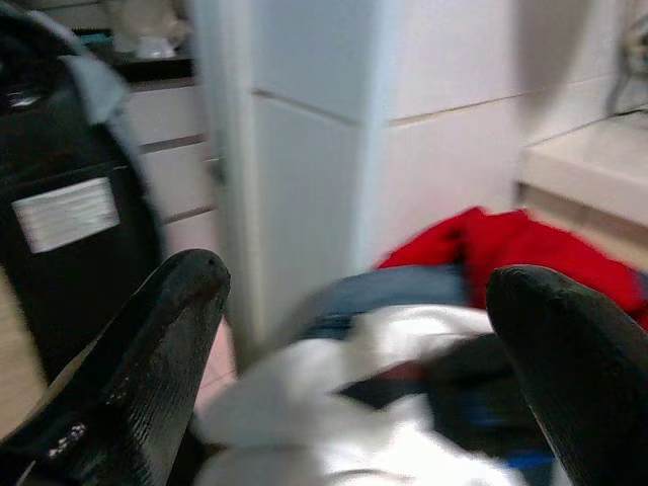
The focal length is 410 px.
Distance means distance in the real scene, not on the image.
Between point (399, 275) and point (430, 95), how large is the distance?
11.6 centimetres

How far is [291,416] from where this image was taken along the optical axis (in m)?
0.192

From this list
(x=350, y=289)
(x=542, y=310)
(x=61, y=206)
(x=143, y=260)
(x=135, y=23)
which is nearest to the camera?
(x=542, y=310)

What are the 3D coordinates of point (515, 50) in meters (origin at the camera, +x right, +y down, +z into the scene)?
(0.143, -0.138, 0.299)

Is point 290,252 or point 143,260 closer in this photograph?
point 290,252

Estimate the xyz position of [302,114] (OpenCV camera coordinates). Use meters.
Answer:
(-0.013, -0.082, 0.272)

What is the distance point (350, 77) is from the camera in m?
0.230

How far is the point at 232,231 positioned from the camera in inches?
15.39

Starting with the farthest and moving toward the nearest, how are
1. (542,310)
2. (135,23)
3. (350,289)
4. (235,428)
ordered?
1. (135,23)
2. (350,289)
3. (235,428)
4. (542,310)

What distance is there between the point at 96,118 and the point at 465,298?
0.325 metres

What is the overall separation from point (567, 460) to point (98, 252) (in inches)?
15.59

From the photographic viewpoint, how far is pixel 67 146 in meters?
0.333

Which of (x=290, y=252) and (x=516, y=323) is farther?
(x=290, y=252)

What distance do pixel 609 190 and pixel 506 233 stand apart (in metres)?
0.156

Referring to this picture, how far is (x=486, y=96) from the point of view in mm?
300

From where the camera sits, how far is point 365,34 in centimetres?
21.4

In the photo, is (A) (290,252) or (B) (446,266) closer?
(B) (446,266)

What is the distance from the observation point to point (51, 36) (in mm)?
353

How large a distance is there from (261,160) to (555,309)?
0.281m

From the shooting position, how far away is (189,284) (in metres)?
0.080

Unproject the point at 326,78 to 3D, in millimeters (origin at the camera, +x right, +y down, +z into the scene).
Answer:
(3, -95, 244)

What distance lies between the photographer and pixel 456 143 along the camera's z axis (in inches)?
11.78

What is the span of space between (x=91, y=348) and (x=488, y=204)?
0.374 meters
